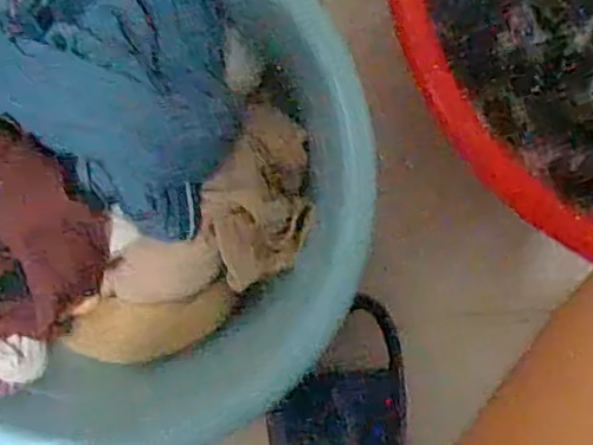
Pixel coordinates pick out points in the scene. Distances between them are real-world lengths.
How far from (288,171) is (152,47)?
0.453 feet

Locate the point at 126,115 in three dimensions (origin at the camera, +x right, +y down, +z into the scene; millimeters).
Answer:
(-113, -71, 479)

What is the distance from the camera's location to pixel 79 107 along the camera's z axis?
46.1 centimetres

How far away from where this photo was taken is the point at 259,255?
1.811ft

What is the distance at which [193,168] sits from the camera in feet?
1.672

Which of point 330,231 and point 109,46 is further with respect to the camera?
point 330,231

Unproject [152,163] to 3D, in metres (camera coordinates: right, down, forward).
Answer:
(-0.098, -0.040, 0.490)

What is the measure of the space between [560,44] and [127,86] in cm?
29.4

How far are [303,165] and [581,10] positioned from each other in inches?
8.90

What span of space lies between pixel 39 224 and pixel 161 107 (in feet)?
0.365

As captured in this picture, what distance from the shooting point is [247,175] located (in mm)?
536

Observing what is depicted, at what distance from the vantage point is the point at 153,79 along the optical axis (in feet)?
1.600

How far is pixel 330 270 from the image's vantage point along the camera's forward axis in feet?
1.896

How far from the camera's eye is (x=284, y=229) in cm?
55.6

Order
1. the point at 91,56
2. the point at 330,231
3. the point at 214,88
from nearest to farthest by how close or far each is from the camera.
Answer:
the point at 91,56 → the point at 214,88 → the point at 330,231

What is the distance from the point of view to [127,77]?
0.478 metres

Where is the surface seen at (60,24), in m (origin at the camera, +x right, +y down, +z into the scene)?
(-0.154, -0.130, 0.470)

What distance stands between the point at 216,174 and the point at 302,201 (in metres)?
0.077

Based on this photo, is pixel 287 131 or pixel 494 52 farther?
pixel 287 131

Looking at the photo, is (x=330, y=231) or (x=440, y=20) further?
(x=330, y=231)

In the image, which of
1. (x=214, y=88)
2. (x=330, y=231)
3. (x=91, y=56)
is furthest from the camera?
(x=330, y=231)

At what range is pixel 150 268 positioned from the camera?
0.537 metres
